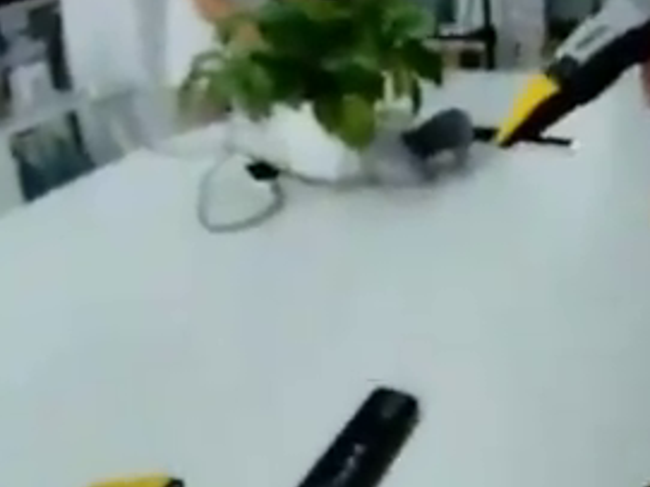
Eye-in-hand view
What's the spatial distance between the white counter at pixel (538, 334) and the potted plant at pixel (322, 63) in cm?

Roughly 45.0 centimeters in a straight line.

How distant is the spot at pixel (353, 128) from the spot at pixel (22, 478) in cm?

Estimated: 58.1 centimeters.

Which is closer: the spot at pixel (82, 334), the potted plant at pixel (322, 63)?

The spot at pixel (82, 334) is closest.

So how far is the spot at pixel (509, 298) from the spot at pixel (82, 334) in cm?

Close to 43.3 centimeters.

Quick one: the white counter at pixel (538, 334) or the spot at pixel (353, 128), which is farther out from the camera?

The spot at pixel (353, 128), it's more distant.

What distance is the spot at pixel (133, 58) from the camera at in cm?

It's 248.8 centimeters away.

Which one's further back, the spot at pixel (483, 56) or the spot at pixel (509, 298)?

Farther: the spot at pixel (483, 56)

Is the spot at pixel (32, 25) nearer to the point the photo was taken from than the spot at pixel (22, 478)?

No.

